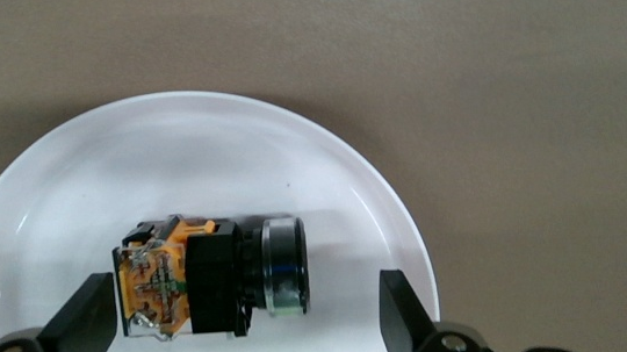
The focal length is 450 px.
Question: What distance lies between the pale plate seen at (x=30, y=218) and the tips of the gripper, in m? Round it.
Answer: Around 0.09 metres, I'd say.

